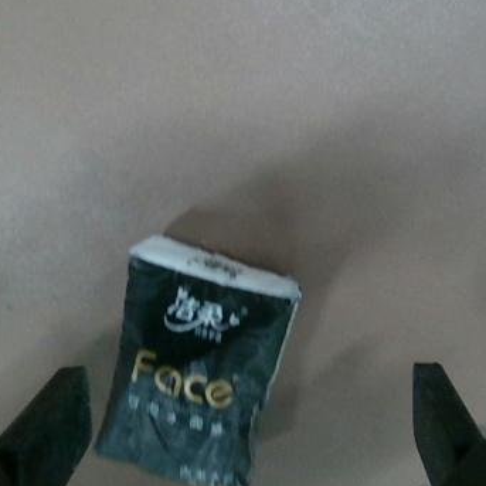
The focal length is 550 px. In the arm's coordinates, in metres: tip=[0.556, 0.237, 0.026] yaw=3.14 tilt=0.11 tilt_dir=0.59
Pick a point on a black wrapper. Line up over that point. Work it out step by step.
Black wrapper: at (196, 383)
Going straight down, the gripper lands at: (252, 372)
Error right in the image ≈ -0.018 m
Error up in the image ≈ -0.004 m
Image right, in the arm's axes = (cos(yaw), sin(yaw)) = (cos(3.14), sin(3.14)) = (-1.000, 0.002)
Image up, in the arm's axes = (-sin(yaw), cos(yaw)) = (-0.002, -1.000)
Move = error right * image right + error up * image up = -0.018 * (-1.000, 0.002) + (-0.004) * (-0.002, -1.000) = (0.018, 0.004) m
New position = tip + move = (0.556, 0.237) + (0.018, 0.004) = (0.574, 0.241) m
Length of the move = sqrt(0.018^2 + 0.004^2) = 0.018 m
Lined up already (within 0.02 m)? 0.018 < 0.02, so yes
